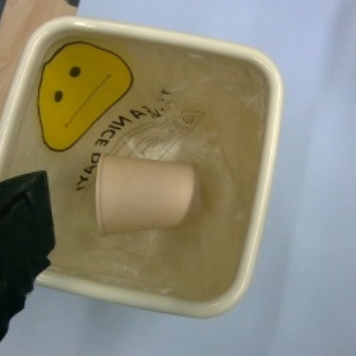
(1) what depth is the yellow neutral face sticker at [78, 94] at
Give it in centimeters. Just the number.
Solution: 24.4
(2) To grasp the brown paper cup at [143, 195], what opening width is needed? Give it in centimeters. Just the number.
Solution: 5.6
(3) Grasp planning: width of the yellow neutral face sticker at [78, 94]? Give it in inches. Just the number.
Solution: 2.7
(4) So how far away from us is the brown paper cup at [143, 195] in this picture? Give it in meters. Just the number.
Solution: 0.258
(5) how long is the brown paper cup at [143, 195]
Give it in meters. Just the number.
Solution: 0.082
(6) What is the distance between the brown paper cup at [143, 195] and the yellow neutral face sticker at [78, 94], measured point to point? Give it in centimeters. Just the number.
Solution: 9.0
